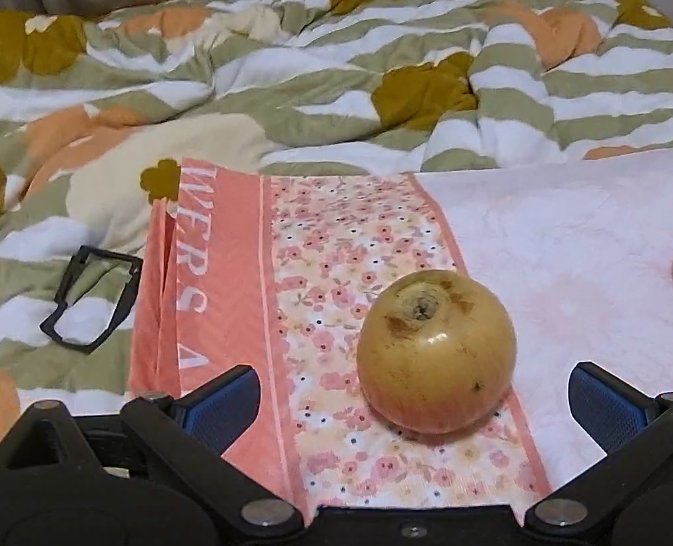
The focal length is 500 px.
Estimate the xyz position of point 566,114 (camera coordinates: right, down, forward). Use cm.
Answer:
(35.4, -25.0, 69.3)

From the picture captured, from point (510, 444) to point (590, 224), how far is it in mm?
162

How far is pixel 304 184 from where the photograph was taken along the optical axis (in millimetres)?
371

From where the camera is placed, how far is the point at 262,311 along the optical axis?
0.280 m

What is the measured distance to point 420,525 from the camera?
0.201 feet

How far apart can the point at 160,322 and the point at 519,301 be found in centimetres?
20.0

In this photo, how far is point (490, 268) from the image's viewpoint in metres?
0.283

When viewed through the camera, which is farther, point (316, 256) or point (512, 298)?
point (316, 256)

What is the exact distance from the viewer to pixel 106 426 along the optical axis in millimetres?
96

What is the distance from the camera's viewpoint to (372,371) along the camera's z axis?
8.10 inches

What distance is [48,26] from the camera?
2.454ft

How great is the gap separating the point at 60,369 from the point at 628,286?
1.775ft

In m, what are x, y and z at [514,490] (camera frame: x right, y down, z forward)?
(0.079, 0.101, 0.203)

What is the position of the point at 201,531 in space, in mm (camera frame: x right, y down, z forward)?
(-19, 34, 59)

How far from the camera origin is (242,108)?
70.2 centimetres

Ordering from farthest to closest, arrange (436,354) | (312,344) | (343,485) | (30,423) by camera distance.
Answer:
(312,344) > (343,485) > (436,354) > (30,423)

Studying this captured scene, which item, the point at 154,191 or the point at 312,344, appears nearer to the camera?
the point at 312,344

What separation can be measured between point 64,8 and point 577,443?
1385 millimetres

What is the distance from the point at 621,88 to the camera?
72.5cm

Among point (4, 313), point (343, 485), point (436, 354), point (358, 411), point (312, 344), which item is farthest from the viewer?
point (4, 313)

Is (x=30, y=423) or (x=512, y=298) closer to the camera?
(x=30, y=423)

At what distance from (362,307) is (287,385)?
60 millimetres

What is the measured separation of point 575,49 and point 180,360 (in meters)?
0.883
